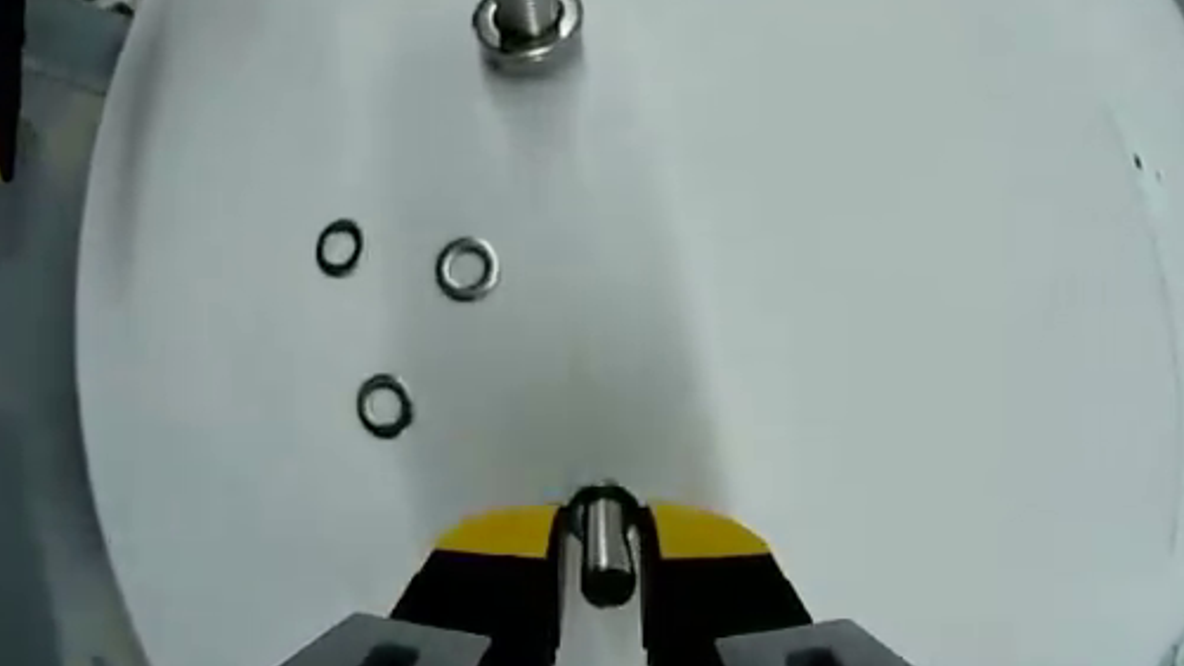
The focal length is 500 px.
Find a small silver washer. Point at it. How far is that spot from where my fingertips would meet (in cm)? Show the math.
Where the fingertips would meet: pixel (595, 517), depth ≈ 12.5 cm
Small silver washer: pixel (464, 249), depth ≈ 14.6 cm
Forward = object depth − fingertip depth = 14.6 − 12.5 = 2.1 cm
Right of the fingertips ≈ -3.8 cm
Down from the fingertips ≈ -7.4 cm
Straight-line distance = √(forward² + right² + down²) = √(2.1² + (-3.8)² + (-7.4)²) = 8.6 cm
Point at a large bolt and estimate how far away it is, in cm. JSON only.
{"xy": [528, 20], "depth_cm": 13.5}
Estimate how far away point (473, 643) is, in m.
0.06
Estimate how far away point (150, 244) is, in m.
0.15
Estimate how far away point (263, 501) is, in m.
0.13
